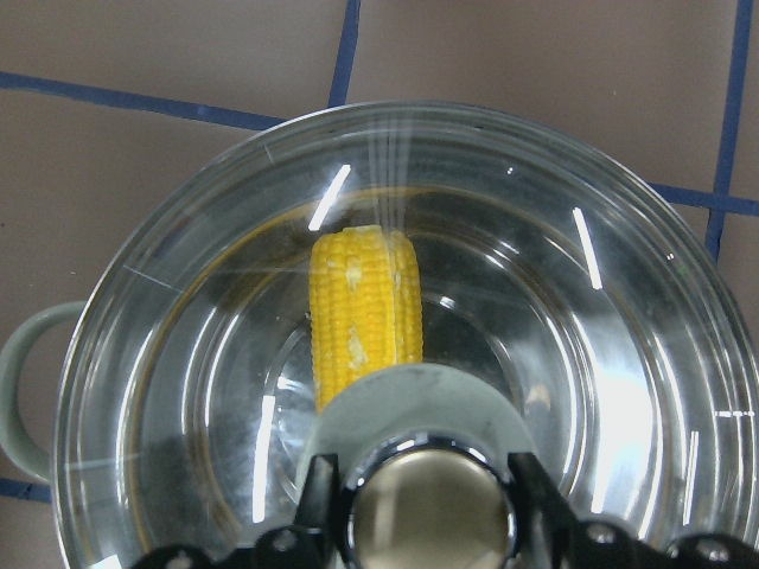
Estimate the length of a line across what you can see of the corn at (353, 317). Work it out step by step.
Actual size ≈ 4.9 cm
Edges: (311, 320), (421, 313)
Size in the image = √((421 − 311)² + (320 − 313)²) = 110 px
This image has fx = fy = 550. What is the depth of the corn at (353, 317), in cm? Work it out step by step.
Distance = focal length × actual size ÷ size in the image = 550 × 4.9 ÷ 110 = 24.5 cm
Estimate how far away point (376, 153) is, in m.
0.202
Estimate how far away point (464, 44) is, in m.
0.332
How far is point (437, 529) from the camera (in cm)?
13.0
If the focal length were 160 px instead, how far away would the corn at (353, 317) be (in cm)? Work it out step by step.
Distance = focal length × actual size ÷ size in the image = 160 × 4.9 ÷ 110 = 7.1 cm
